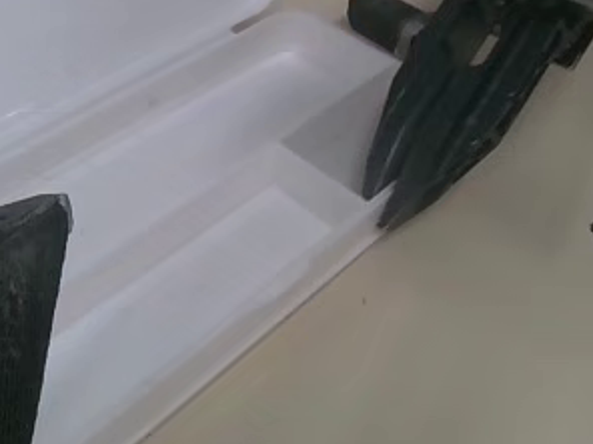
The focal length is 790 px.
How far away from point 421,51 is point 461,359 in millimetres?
89

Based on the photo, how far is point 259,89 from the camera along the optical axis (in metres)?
0.28

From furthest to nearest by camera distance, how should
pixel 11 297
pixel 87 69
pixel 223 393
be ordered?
pixel 87 69 → pixel 223 393 → pixel 11 297

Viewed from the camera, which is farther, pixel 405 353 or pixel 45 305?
pixel 405 353

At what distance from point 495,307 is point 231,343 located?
2.88 inches

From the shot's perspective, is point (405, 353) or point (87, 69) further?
point (87, 69)

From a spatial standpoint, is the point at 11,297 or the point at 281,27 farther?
the point at 281,27

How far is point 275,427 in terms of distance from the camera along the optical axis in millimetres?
198

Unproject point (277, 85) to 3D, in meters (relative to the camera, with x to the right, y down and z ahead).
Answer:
(-0.007, -0.051, 0.288)

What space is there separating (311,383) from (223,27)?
0.15m

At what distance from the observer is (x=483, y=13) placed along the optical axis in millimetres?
222

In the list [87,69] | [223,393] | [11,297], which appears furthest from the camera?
[87,69]

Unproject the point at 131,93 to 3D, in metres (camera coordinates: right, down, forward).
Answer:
(-0.056, -0.044, 0.265)

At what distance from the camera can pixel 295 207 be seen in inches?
9.79

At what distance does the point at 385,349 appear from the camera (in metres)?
0.21

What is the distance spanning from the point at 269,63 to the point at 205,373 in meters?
0.13

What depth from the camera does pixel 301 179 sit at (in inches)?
10.08

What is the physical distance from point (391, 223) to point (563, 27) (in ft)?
0.24

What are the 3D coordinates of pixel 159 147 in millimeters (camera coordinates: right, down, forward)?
(-46, -25, 261)

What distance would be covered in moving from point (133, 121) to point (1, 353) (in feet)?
0.64

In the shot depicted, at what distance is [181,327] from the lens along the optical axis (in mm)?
220

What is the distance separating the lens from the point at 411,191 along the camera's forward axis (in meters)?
0.23

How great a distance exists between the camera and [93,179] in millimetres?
248
